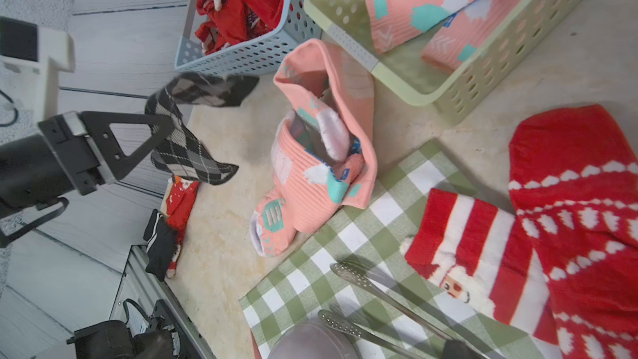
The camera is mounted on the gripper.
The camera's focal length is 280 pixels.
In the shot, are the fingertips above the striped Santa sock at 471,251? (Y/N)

N.

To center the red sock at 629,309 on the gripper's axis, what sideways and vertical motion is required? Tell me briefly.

Shift 0.194 metres to the right and 0.047 metres down.

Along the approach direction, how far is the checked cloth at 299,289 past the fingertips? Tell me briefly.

That'd be 0.194 metres.

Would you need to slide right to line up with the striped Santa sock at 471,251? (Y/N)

Y

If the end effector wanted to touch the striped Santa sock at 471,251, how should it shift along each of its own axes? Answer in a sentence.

It's 0.130 metres to the right, 0.053 metres down and 0.117 metres forward.

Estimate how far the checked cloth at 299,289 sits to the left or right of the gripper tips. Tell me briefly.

Just about 0.014 metres to the left.

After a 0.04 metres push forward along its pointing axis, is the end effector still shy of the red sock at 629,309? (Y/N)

Y

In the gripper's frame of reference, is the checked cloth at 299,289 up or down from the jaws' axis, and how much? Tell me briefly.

You'd move 0.170 metres down.

